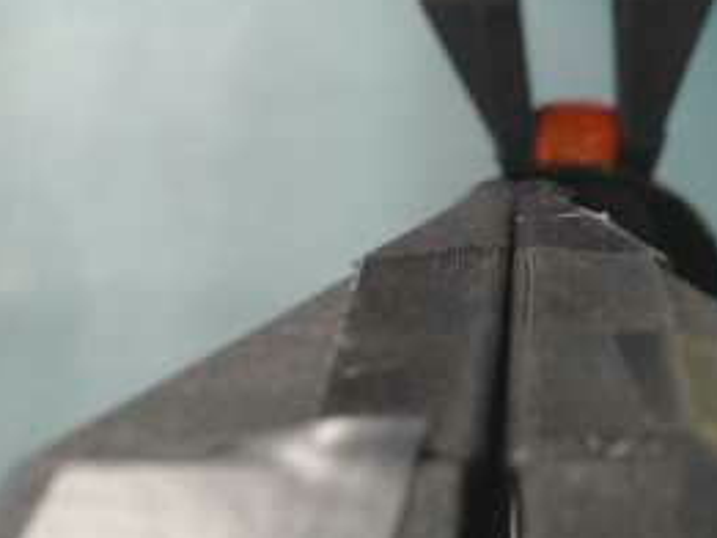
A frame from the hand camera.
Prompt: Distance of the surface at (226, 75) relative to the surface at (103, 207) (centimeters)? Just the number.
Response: 6.9

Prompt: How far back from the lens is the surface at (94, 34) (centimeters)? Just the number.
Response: 60.0

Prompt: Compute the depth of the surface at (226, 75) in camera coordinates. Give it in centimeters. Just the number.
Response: 57.4

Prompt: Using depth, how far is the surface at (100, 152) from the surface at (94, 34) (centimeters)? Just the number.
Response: 6.4

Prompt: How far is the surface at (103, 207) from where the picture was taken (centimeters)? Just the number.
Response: 53.4

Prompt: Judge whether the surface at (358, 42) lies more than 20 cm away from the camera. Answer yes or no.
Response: yes

